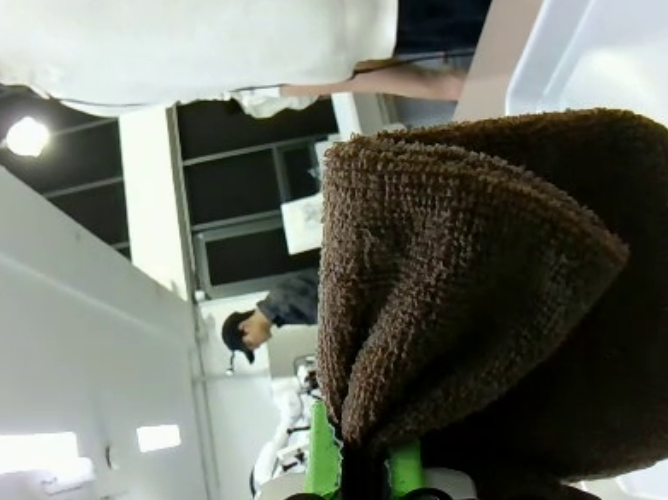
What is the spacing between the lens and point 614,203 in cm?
11.4

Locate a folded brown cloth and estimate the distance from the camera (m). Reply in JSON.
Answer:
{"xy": [506, 290], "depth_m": 0.103}

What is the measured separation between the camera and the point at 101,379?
3.62 meters

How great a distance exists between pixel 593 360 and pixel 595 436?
0.02 metres

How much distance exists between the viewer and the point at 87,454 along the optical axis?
317.1 cm

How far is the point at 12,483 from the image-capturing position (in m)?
2.36

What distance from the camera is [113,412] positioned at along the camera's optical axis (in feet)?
12.06

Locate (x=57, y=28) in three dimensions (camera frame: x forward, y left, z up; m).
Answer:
(0.624, 0.305, 0.254)

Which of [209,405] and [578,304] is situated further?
[209,405]

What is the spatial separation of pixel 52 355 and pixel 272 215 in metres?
3.01

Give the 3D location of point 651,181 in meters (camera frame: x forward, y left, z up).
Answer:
(0.113, -0.063, 0.013)

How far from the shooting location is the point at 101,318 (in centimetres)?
382.0

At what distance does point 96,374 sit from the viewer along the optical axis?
356.7cm

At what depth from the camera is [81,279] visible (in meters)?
3.63

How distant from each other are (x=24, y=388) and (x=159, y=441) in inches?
72.94

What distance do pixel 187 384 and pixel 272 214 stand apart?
5.740 feet

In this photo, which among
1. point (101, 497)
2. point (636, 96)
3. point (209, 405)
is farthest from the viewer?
point (209, 405)

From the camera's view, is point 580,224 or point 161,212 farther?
point 161,212
